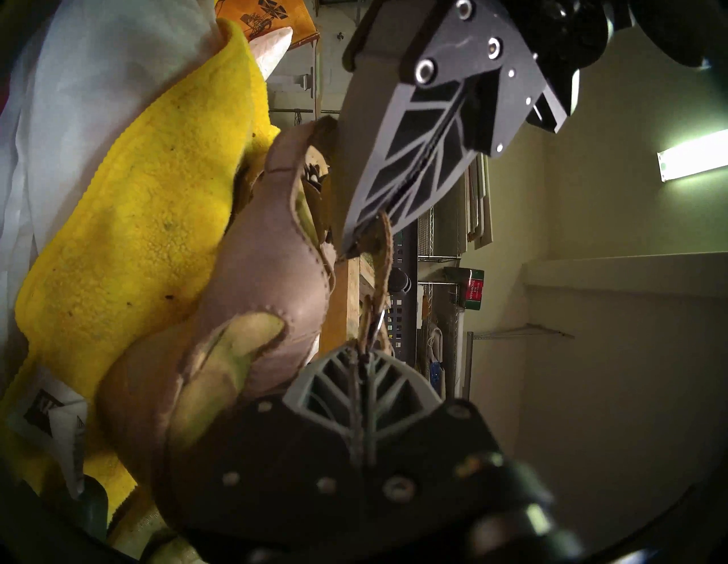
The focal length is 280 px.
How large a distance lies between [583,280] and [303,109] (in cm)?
266.6

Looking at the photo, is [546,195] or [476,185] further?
[546,195]

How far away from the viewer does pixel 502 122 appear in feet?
0.273

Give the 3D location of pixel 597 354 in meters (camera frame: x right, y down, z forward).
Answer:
(1.851, 0.622, 1.881)

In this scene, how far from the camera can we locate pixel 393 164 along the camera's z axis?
0.087 m

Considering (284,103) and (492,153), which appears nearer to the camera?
(492,153)

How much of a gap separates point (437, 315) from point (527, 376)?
1272mm

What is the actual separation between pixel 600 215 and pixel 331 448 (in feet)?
9.516

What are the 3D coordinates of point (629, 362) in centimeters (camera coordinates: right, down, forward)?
(191.4, 62.5, 160.9)

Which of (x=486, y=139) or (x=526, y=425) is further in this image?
(x=526, y=425)

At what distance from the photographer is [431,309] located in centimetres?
229.2

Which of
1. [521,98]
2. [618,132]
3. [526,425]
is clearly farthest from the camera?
[526,425]

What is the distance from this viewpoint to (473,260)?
2.548 meters

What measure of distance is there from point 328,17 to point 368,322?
395.3 centimetres

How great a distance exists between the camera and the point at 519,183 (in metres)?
2.563

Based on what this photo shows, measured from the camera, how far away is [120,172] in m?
0.082

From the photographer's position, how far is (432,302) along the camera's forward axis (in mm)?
2323

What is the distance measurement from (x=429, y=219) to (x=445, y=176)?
236.9cm

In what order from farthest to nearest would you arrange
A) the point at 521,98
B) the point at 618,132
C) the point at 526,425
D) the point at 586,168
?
the point at 526,425 > the point at 586,168 > the point at 618,132 > the point at 521,98

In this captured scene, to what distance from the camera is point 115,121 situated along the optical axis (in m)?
0.077

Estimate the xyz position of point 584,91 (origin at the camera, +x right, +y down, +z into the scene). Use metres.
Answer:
(2.085, -1.705, 2.076)

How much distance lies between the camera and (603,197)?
2.019 metres

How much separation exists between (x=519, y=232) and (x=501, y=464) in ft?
9.793
